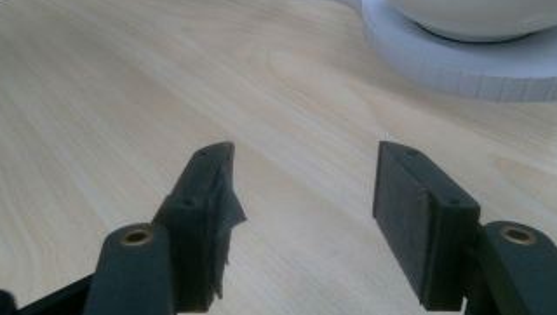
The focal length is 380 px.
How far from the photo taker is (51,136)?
241 mm

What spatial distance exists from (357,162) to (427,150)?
34mm

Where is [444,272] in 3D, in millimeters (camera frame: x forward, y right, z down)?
(76, 33, 23)

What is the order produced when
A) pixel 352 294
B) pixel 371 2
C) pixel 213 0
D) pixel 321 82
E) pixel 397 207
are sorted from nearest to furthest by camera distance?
pixel 397 207, pixel 352 294, pixel 321 82, pixel 371 2, pixel 213 0

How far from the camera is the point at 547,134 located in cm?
17.7

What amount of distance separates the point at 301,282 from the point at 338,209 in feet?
0.120

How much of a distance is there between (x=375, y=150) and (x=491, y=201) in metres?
0.055

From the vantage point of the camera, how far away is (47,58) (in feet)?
1.017

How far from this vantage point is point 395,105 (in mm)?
207

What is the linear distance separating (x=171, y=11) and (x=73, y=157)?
16.8cm

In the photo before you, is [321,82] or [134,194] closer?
[134,194]

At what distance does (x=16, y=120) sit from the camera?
258 millimetres

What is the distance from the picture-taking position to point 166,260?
61 millimetres

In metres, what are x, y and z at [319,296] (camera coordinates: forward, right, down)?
(0.147, 0.016, 0.053)

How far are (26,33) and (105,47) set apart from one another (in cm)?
10.9

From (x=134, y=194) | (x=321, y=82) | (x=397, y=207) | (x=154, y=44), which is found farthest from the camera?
(x=154, y=44)

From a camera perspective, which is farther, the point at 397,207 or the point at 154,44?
the point at 154,44

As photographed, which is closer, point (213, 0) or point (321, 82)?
point (321, 82)

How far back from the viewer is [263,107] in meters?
0.224

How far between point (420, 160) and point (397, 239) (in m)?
0.020

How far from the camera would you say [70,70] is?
29.1cm

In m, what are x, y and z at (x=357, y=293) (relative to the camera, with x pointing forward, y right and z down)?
(0.145, 0.030, 0.051)

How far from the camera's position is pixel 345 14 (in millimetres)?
276
